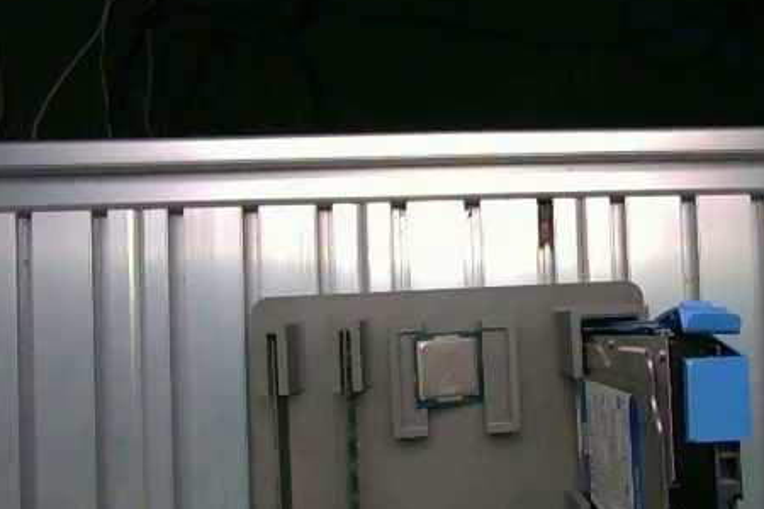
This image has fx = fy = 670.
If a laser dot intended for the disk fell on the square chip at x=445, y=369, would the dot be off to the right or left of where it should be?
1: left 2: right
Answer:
1
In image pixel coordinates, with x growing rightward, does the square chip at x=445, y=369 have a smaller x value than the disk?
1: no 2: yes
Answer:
2
